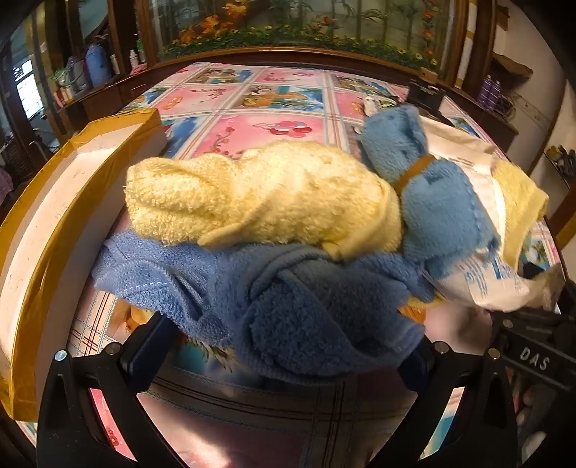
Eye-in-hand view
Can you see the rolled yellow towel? yes
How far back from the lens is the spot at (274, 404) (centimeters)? 8.4
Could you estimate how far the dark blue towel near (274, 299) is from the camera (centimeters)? 7.0
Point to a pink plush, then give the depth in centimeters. no pink plush in view
